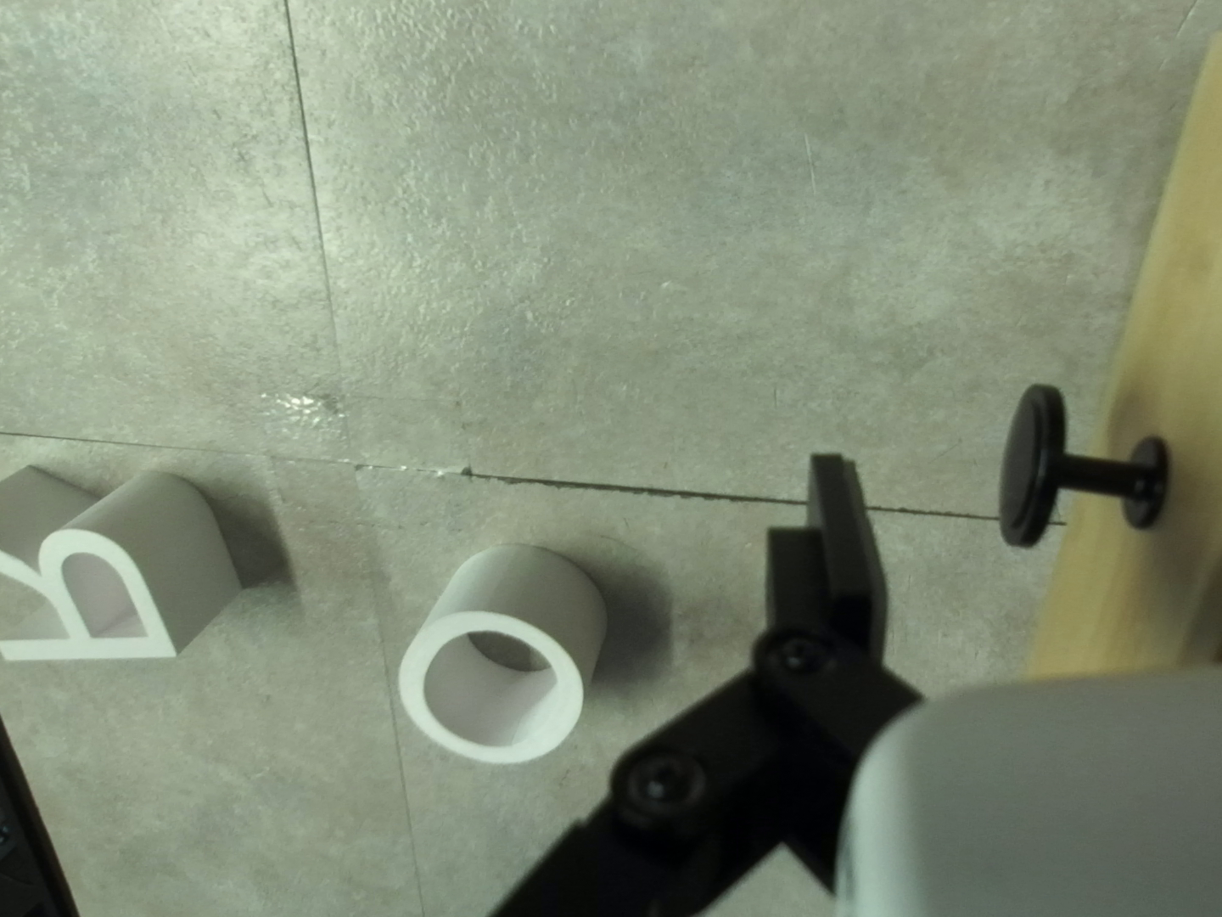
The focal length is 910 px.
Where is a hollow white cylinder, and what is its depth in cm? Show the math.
Position in the image: (496, 711)
Edge pixels: (451, 750), (569, 561)
Size in the image = √((569 − 451)² + (750 − 561)²) = 223 px
True size ≈ 7.6 cm
Depth = focal length × true size / size in the image = 910 × 7.6 / 223 = 31.0 cm
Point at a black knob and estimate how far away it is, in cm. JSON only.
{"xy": [1039, 469], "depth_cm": 15.7}
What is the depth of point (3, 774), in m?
0.40
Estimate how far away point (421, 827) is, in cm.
39.3
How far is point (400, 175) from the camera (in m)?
0.27
